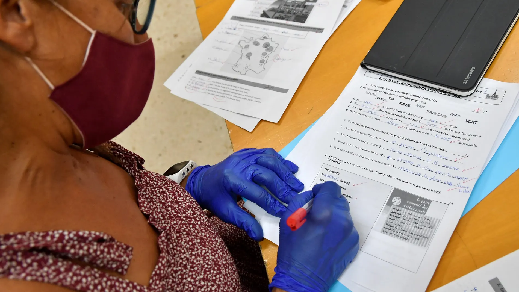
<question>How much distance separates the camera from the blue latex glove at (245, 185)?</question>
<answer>It's about 54.6 cm away.</answer>
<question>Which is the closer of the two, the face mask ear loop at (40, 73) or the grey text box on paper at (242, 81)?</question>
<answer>The face mask ear loop, I think.</answer>
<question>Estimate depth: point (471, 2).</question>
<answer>About 55.3 cm from the camera.</answer>
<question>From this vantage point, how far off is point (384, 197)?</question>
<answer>Maybe 48.0 cm.</answer>
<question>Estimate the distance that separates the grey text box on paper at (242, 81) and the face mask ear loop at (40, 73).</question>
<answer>Around 30.8 cm, point to point.</answer>
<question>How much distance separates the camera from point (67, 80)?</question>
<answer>Approximately 40.7 cm.</answer>
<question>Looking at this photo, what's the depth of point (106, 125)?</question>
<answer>I'd say 45.7 cm.</answer>
